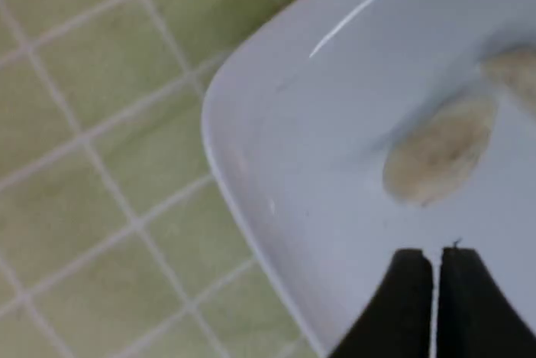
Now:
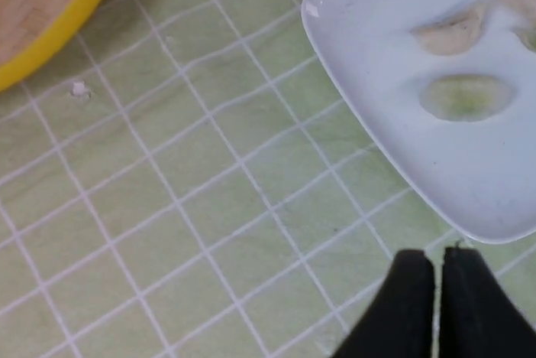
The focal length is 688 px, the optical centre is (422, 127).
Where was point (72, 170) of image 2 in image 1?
out of view
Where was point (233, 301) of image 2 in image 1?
out of view
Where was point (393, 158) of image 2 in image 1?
out of view
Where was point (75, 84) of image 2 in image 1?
out of view
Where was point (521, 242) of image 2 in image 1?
out of view
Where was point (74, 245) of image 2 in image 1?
out of view
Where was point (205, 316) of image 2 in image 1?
out of view
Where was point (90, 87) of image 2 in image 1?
out of view
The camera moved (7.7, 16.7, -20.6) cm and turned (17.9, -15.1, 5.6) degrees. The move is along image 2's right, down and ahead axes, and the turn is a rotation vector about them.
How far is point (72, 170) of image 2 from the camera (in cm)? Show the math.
Same point in image 1: out of view, so can't triangulate
Depth by eye ~ 46.4 cm
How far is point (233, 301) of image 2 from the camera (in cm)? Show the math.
Same point in image 1: out of view, so can't triangulate
Depth by eye ~ 43.8 cm
